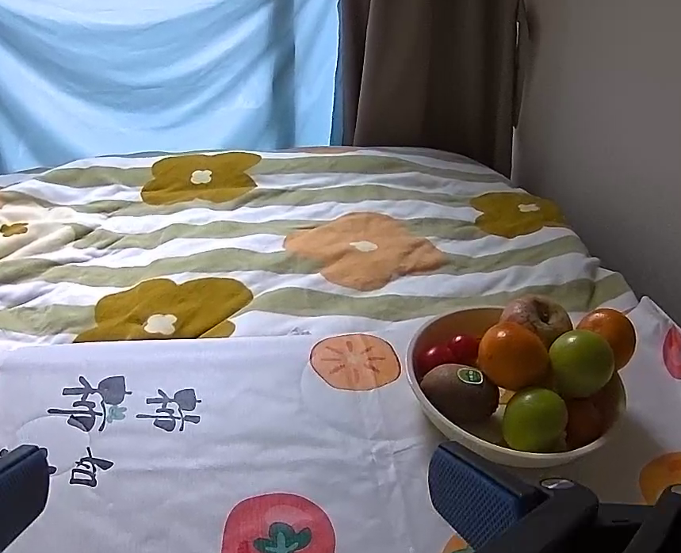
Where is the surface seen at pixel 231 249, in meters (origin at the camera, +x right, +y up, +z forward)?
(-0.198, 0.049, 1.071)

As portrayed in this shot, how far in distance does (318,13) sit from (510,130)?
2.156ft

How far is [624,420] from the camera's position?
48.7 centimetres

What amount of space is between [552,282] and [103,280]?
0.799 m

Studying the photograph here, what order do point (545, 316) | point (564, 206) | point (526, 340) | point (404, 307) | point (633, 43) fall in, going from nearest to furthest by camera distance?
point (526, 340) → point (545, 316) → point (404, 307) → point (633, 43) → point (564, 206)

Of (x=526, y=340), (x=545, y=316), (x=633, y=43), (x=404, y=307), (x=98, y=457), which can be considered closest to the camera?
(x=98, y=457)

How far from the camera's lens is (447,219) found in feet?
4.065

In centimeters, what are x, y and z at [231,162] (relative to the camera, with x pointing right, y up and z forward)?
(-25.8, 27.8, 139.1)

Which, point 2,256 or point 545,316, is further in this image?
point 2,256

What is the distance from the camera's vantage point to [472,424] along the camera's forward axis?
17.93 inches

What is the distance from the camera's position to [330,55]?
1714 millimetres

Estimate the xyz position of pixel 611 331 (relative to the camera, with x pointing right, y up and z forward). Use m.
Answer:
(0.236, -0.043, 0.471)

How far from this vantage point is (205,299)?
92.6cm

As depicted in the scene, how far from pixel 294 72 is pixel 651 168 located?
41.67 inches

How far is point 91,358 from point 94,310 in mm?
431

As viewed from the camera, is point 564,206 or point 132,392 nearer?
point 132,392

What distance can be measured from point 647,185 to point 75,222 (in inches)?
48.52

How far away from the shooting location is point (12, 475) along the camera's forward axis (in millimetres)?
111

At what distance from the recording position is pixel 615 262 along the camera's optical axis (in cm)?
130.3

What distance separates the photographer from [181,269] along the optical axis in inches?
39.48

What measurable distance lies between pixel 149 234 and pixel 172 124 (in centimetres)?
68.2

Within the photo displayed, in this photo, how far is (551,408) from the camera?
1.391ft

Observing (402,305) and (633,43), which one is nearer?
(402,305)
